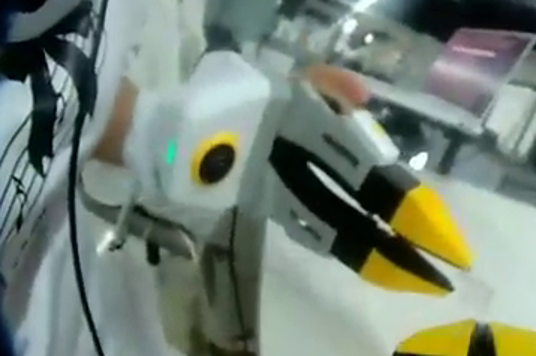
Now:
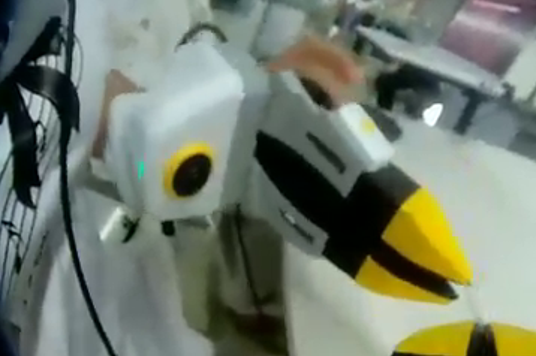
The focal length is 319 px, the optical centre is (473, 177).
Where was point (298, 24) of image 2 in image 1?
[288, 68]
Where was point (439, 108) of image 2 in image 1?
[424, 156]
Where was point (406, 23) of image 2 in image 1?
[392, 71]
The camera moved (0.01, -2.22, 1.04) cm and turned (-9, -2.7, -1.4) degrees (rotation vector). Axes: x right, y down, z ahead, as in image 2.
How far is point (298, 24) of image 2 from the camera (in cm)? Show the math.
Match in image 1: (288, 68)
Lens distortion: too large to triangulate
Depth by eye ~ 257.1 cm
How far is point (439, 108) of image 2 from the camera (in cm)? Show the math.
Match in image 1: (424, 156)
Lens distortion: small
Corrected for the turn = (424, 156) rotated by (9, 2.7, 1.4) degrees = (440, 104)
Parallax in y = 104 - 108 = -4 px, too small to triangulate
Depth by eye ~ 299.0 cm
